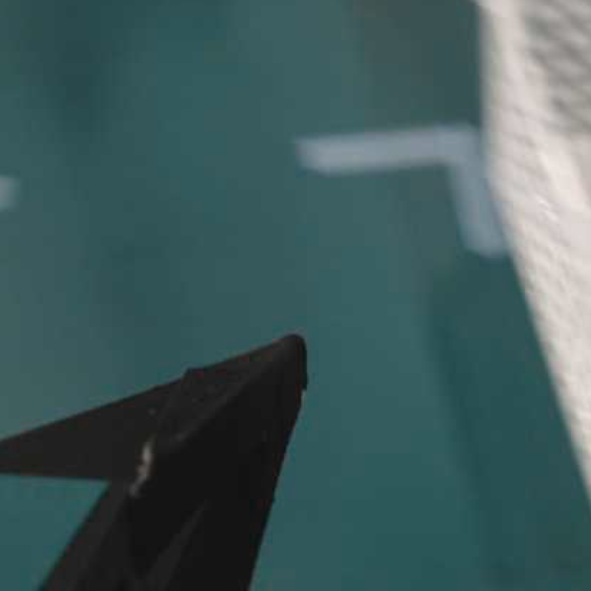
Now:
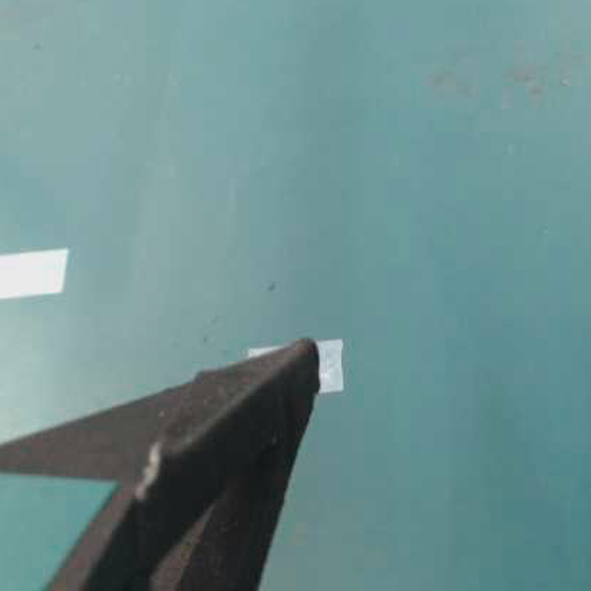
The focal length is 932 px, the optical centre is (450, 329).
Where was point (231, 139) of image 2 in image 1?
out of view
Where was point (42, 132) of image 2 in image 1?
out of view
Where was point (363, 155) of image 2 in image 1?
out of view
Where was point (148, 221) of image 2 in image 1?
out of view
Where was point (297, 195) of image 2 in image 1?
out of view
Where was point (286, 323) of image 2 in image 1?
out of view
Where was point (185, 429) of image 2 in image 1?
on the gripper
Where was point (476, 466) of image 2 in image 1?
out of view
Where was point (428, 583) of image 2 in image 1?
out of view
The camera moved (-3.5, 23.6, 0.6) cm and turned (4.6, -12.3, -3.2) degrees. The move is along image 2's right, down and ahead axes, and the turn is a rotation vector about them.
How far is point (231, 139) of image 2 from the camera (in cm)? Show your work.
Match in image 1: out of view, so can't triangulate
Estimated depth ≈ 33.7 cm
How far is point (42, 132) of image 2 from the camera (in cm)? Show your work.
Match in image 1: out of view, so can't triangulate
Estimated depth ≈ 34.8 cm
